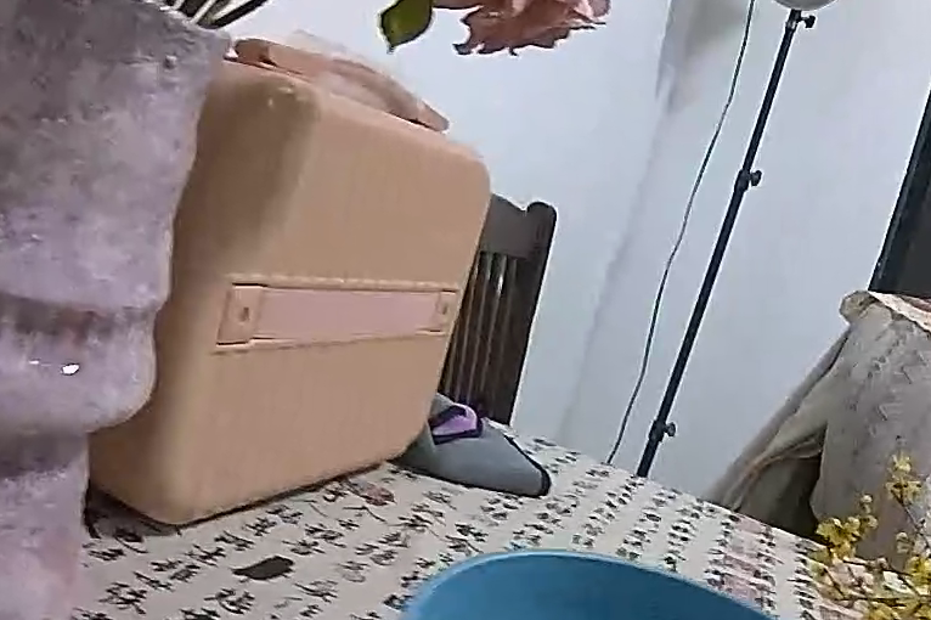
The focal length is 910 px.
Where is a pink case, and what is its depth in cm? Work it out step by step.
Position in the image: (327, 221)
Edge pixels: (232, 509), (368, 107)
Apparent span = sqrt((368 - 232)**2 + (509 - 107)**2) = 424 px
Physical span ~ 23.4 cm
Depth = focal length * physical span / apparent span = 910 * 23.4 / 424 = 50.2 cm
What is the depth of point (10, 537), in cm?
29.3
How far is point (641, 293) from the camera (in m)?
2.122
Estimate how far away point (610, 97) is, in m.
1.619
